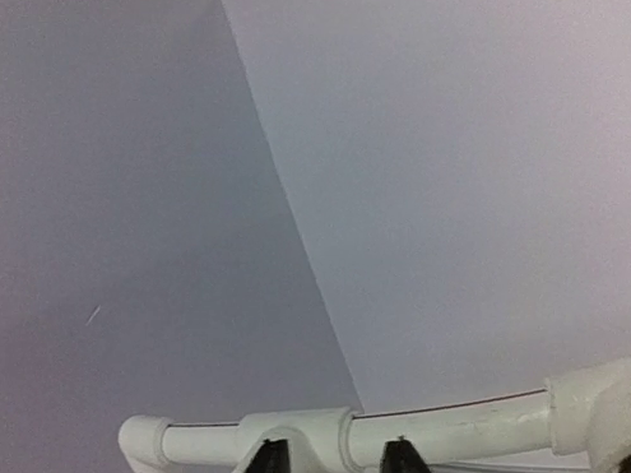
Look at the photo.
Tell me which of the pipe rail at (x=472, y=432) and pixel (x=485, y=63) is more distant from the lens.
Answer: Pixel (x=485, y=63)
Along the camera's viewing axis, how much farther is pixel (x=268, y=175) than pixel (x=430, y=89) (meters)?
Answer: 0.197 m
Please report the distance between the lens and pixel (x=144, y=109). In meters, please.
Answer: 0.582 m
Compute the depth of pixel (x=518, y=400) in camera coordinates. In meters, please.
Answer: 0.152 m
